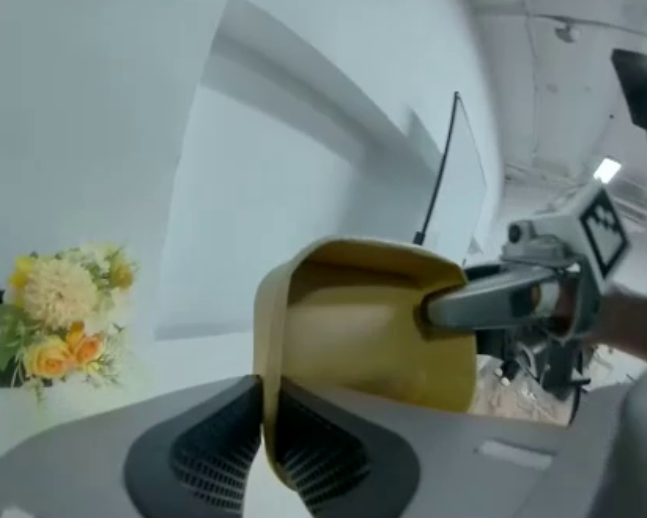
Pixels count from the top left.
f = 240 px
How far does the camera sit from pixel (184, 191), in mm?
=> About 504 millimeters
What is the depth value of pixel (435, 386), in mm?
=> About 177 millimeters
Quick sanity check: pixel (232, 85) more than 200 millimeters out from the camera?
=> Yes
